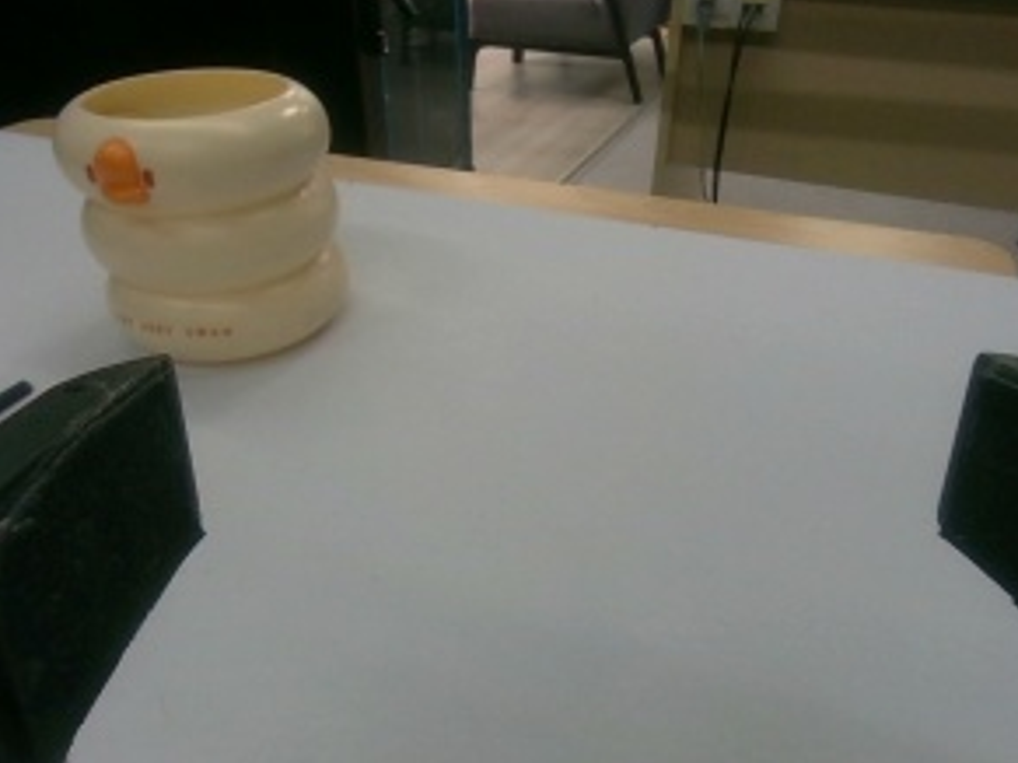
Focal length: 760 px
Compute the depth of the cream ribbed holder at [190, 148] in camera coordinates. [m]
The cream ribbed holder at [190, 148] is at a depth of 0.265 m.
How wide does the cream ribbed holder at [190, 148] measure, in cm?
The cream ribbed holder at [190, 148] is approximately 9.7 cm in width.
